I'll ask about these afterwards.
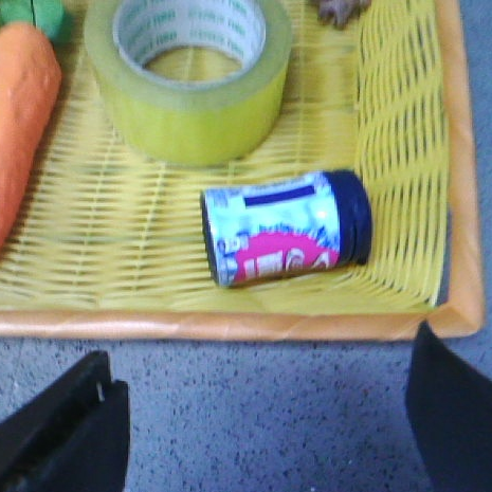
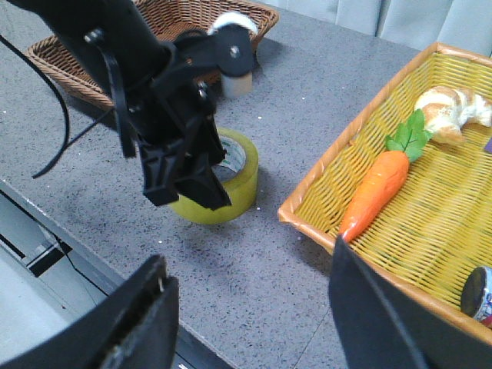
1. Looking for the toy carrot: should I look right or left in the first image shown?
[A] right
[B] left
B
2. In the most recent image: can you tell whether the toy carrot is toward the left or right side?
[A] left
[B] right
B
